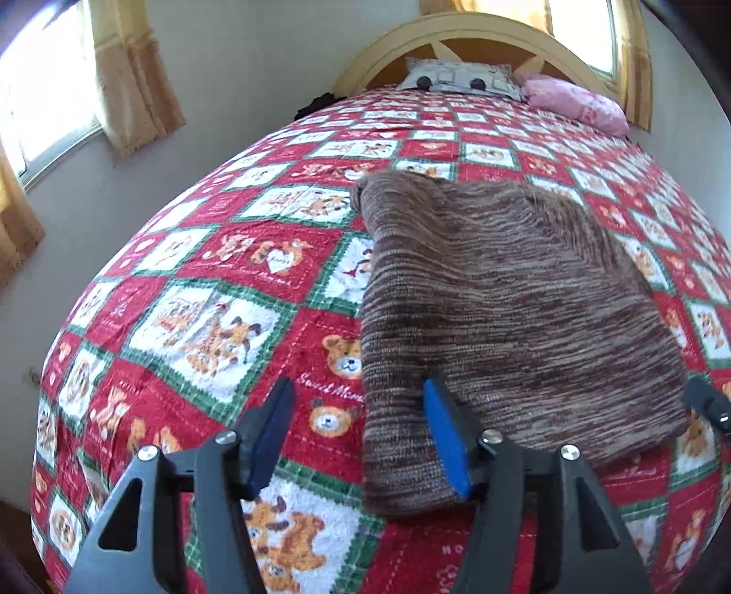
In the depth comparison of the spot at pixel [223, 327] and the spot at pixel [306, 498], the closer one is the spot at pixel [306, 498].
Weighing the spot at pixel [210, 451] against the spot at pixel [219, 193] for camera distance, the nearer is the spot at pixel [210, 451].
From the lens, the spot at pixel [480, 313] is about 13.7 cm away.
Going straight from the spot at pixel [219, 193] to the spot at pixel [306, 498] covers 42.3 cm.
